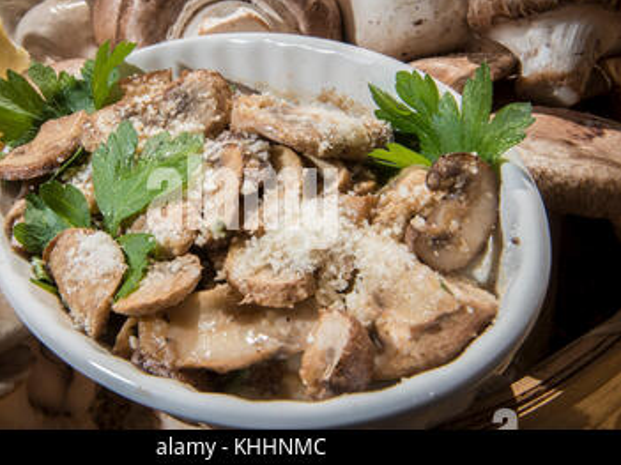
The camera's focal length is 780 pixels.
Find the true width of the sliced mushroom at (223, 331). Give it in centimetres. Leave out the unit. 2.0
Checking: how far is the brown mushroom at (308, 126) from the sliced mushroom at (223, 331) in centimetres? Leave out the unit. 6.1
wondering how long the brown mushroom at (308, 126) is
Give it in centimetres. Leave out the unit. 4.2
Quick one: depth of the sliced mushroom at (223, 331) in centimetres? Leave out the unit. 18.3
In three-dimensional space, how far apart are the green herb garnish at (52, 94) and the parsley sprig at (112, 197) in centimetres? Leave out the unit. 5.8
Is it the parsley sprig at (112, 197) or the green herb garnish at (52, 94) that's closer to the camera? parsley sprig
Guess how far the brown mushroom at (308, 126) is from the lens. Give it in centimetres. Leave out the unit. 20.8
